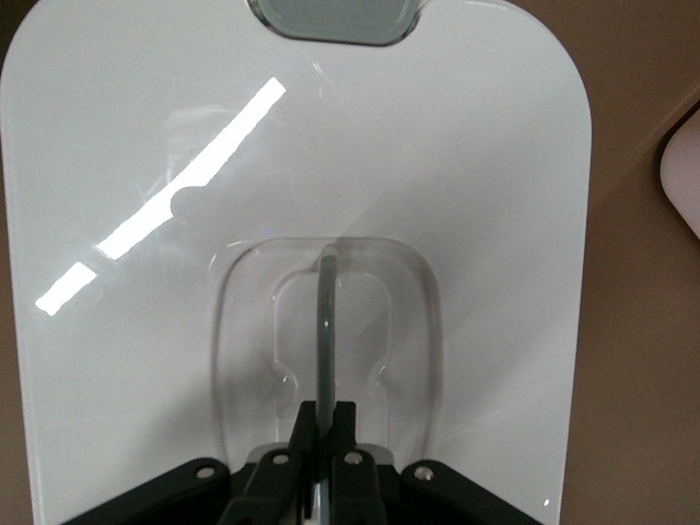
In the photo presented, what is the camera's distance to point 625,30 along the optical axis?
35.5 cm

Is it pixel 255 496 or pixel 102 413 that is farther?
pixel 102 413

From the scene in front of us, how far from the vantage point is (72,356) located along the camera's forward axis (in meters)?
0.178

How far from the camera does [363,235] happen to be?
191mm

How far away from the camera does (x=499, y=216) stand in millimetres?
192

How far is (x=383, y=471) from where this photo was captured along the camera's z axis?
0.387 feet

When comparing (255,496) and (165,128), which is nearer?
(255,496)

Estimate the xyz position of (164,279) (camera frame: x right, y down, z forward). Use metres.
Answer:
(-0.081, 0.005, 0.181)

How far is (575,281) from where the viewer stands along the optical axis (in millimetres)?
198

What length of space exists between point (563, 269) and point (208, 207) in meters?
0.163

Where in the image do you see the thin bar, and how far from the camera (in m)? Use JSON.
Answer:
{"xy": [325, 420], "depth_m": 0.148}

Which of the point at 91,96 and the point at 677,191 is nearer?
the point at 91,96

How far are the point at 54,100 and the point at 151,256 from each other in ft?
0.224

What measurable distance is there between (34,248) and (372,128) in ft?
0.478

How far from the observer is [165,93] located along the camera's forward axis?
0.169m

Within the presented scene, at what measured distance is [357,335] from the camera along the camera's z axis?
19.6cm

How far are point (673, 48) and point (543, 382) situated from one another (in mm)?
344

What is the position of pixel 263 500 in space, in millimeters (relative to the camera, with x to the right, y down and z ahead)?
(-20, 51, 93)
